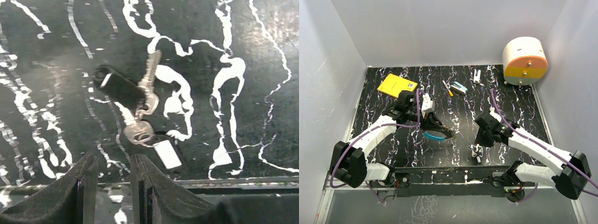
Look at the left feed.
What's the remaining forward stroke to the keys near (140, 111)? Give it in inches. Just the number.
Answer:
2.6
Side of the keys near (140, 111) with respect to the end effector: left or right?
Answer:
right
